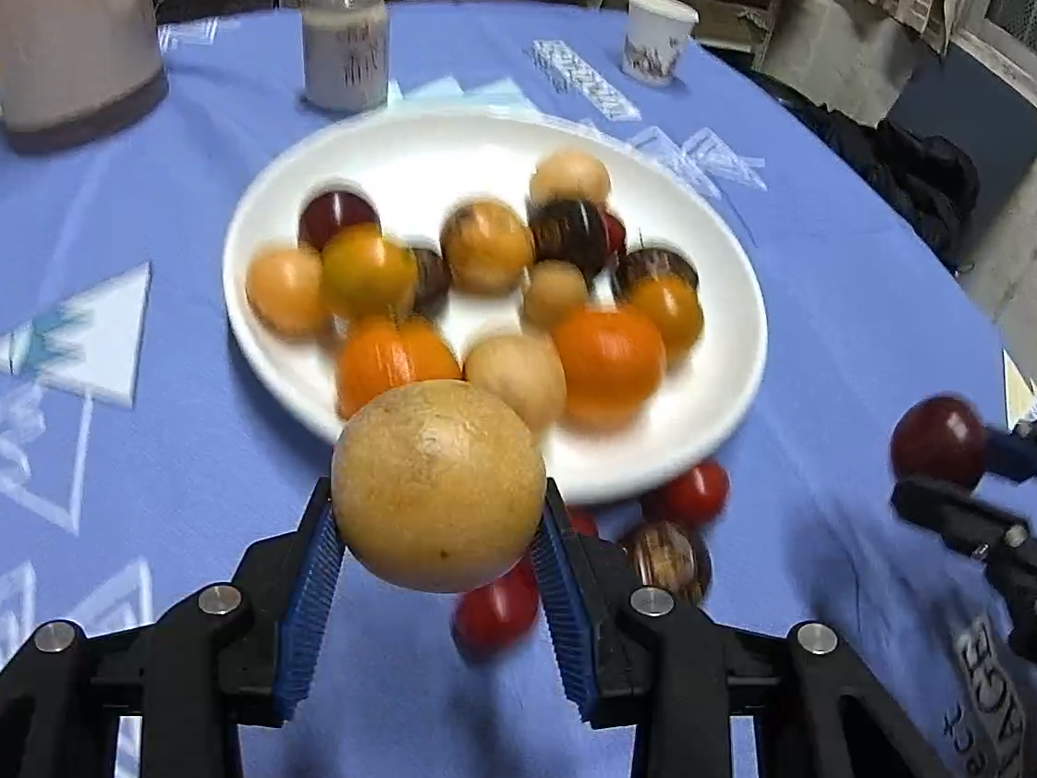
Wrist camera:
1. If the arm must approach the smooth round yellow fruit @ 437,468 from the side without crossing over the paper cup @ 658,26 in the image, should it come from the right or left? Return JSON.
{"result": "left"}
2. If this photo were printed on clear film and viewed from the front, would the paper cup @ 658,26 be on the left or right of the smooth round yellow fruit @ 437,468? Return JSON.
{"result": "right"}
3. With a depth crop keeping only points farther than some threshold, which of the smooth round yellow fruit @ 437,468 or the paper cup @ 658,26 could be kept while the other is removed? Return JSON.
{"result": "the paper cup"}
